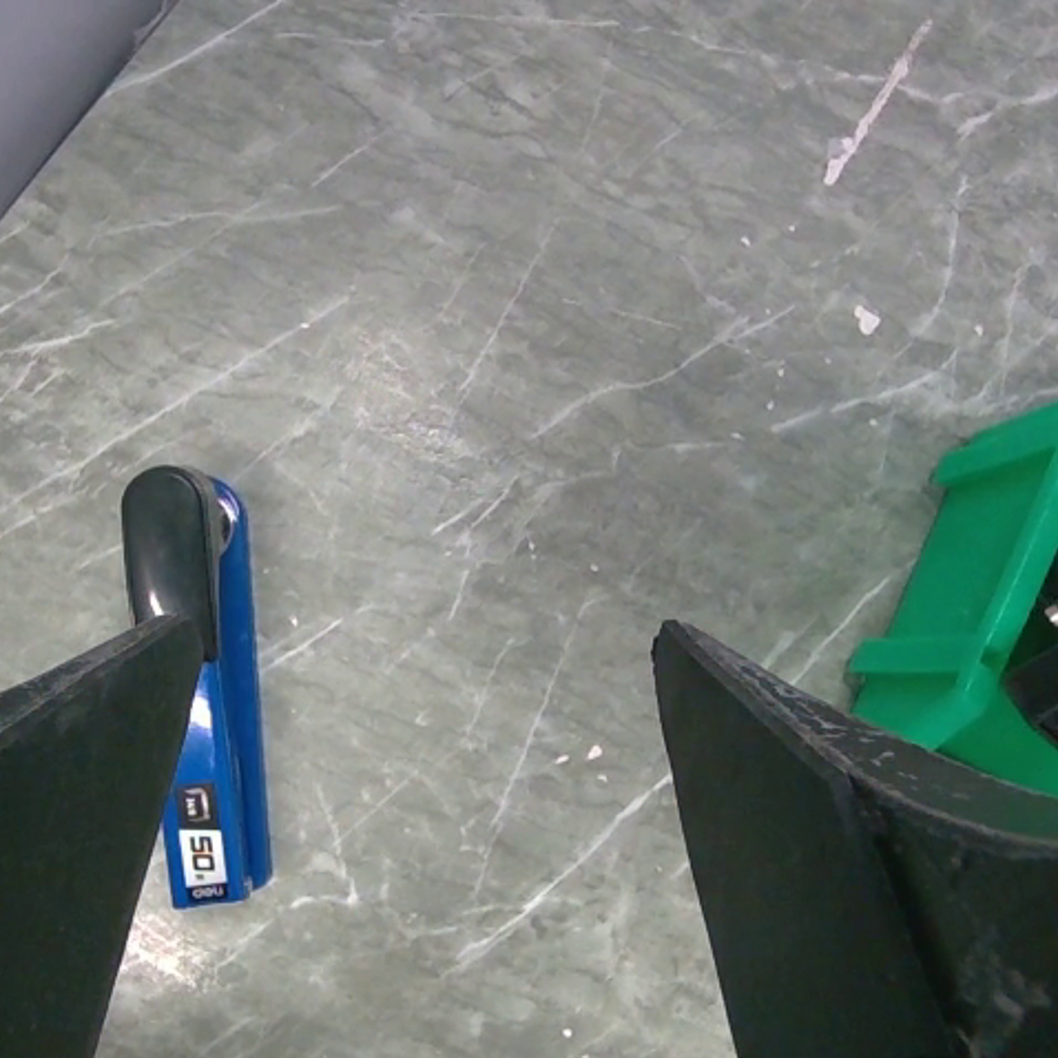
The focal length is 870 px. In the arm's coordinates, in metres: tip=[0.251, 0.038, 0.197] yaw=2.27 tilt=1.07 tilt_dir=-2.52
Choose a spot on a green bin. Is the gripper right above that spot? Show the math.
Green bin: at (1014, 485)
Spot straight below the gripper: (402, 678)
Offset right in the picture: about 0.220 m
Offset up in the picture: about 0.069 m
Picture right, in the arm's axes = (cos(yaw), sin(yaw)) = (cos(2.27), sin(2.27)) = (-0.644, 0.765)
Picture up, in the arm's axes = (-sin(yaw), cos(yaw)) = (-0.765, -0.644)
Move = offset right * picture right + offset up * picture up = 0.220 * (-0.644, 0.765) + 0.069 * (-0.765, -0.644) = (-0.194, 0.124) m
Target = tip + move = (0.251, 0.038) + (-0.194, 0.124) = (0.057, 0.162) m
Length of the move = sqrt((-0.194)^2 + 0.124^2) = 0.230 m
Lined up (within 0.02 m)? 0.230 >= 0.02, so no
